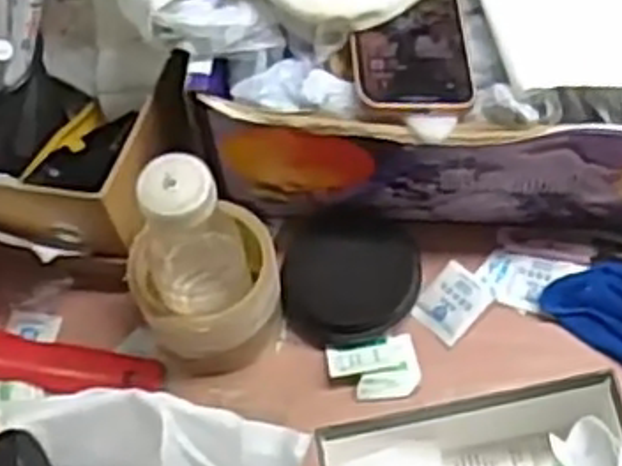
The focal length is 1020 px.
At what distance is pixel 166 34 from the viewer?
24.73 inches

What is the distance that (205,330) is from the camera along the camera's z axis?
63.4 centimetres

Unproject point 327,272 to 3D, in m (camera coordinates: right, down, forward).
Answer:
(0.012, 0.026, 0.702)

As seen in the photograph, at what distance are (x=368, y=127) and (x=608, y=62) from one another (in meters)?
0.165

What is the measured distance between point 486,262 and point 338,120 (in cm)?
17.2

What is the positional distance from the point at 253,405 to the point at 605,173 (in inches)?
10.88

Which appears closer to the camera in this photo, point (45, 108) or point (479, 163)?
point (479, 163)

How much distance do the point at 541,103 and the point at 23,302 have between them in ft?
1.233

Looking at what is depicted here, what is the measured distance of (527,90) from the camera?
0.597m

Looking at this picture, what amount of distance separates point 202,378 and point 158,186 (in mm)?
194

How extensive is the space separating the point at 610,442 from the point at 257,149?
28.8 centimetres

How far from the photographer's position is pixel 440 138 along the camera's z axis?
60.8 cm

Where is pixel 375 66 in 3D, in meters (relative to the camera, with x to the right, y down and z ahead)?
(0.039, -0.103, 0.623)

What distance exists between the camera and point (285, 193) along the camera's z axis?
0.721m

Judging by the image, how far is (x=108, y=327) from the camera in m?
0.726

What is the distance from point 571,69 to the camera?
615mm

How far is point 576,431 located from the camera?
0.595 metres

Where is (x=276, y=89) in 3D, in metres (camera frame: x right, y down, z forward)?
(-0.021, -0.090, 0.640)

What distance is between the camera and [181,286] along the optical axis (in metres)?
0.686

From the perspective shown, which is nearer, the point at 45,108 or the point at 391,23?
the point at 391,23
